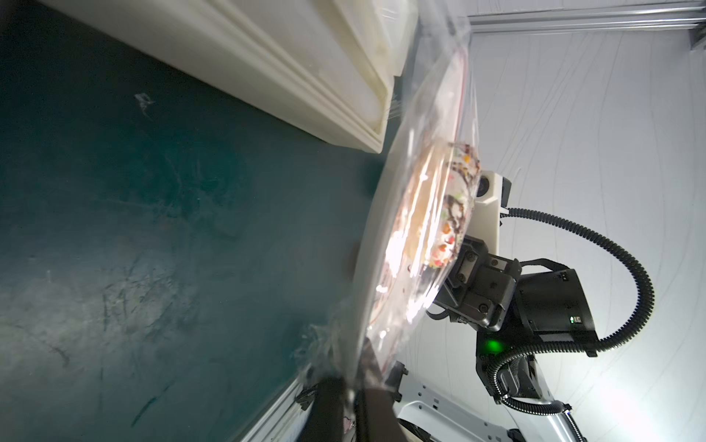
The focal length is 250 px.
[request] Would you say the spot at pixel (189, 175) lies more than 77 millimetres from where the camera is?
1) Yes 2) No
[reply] 1)
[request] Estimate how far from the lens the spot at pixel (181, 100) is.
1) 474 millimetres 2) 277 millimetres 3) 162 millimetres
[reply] 3)
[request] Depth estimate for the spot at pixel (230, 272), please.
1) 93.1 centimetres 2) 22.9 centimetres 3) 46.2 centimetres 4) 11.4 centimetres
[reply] 2)
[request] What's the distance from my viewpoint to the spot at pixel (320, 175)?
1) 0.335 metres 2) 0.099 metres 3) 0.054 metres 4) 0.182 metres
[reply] 1)
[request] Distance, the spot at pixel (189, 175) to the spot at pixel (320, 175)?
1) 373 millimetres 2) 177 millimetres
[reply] 2)
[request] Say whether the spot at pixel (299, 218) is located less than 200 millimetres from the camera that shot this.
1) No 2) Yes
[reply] 1)
